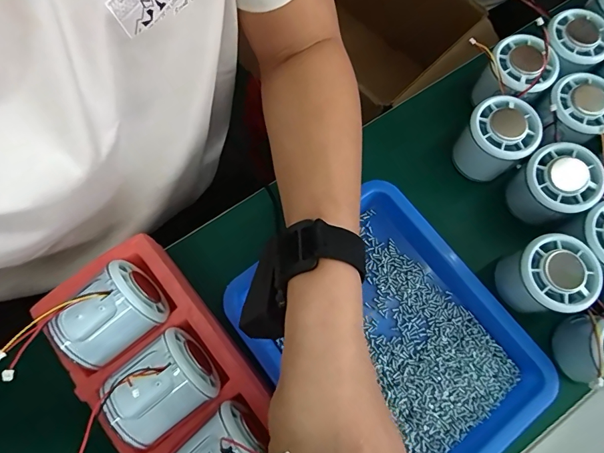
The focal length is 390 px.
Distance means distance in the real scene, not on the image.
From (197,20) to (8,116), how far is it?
106 mm

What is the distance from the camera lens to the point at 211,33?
0.751 feet

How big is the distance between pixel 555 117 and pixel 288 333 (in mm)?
282

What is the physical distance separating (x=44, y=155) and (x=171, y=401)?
16.1 centimetres

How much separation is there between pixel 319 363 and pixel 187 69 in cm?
18.8

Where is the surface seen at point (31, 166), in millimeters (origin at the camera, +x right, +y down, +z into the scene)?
(-129, -29, 192)

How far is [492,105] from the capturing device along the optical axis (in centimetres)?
31.2

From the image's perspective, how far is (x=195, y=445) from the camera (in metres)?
0.246

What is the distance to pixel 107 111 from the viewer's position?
0.202 meters

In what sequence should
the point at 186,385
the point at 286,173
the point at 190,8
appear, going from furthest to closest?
the point at 286,173
the point at 186,385
the point at 190,8

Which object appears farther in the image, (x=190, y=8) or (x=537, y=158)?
(x=537, y=158)

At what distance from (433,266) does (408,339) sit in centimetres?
6.4

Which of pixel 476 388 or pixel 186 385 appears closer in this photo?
pixel 186 385

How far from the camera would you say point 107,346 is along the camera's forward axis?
0.889 ft

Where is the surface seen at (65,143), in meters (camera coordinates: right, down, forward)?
(-0.114, -0.040, 0.192)

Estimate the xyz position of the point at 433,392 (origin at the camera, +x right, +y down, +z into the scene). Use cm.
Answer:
(10.2, 12.9, 29.4)

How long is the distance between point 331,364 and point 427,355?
143 mm

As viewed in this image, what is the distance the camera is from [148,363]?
0.252 m

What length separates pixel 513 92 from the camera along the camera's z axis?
318mm

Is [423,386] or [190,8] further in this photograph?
[423,386]

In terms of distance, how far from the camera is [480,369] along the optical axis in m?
0.298

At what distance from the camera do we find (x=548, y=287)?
267mm

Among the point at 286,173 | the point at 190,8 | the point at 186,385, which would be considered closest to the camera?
the point at 190,8
